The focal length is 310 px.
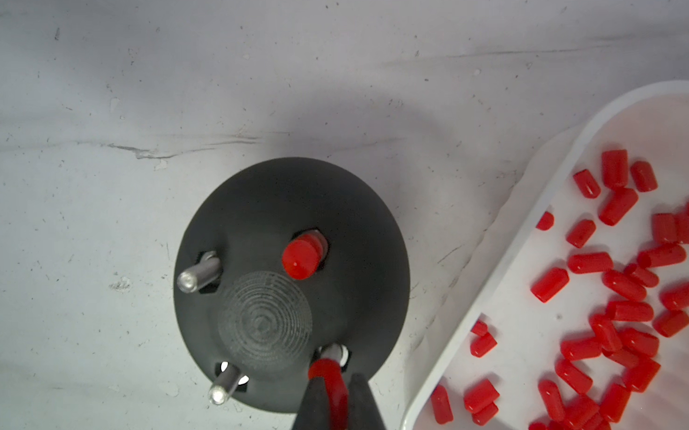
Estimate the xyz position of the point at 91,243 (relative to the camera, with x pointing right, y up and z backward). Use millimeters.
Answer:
(-198, -21, -239)

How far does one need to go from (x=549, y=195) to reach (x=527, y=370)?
134mm

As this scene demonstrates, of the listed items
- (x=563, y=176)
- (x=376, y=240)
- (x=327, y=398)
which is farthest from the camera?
(x=563, y=176)

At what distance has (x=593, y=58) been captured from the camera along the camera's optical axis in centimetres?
21.0

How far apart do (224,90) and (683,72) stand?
0.996 ft

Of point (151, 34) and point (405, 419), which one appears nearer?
point (405, 419)

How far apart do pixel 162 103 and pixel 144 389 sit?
20.9cm

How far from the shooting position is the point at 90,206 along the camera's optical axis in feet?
0.775

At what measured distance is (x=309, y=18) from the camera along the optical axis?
0.217 meters

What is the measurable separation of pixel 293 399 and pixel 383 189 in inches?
5.49

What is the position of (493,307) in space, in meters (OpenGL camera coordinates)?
(0.103, -0.059, -0.221)

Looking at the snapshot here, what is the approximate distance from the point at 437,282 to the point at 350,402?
158mm

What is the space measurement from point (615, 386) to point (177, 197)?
0.332 m

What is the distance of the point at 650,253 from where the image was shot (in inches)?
8.09

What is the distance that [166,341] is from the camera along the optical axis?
9.50 inches

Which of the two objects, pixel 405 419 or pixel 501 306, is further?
pixel 501 306

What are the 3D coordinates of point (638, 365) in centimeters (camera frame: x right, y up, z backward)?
(19.4, -9.3, -21.5)

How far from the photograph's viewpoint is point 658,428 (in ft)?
0.668

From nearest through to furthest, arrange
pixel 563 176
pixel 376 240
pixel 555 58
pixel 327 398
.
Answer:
pixel 327 398
pixel 376 240
pixel 563 176
pixel 555 58

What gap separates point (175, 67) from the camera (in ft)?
0.737

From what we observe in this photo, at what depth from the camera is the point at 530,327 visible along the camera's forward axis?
22.2cm

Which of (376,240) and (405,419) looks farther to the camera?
(405,419)

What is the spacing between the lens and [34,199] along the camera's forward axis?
0.239 m
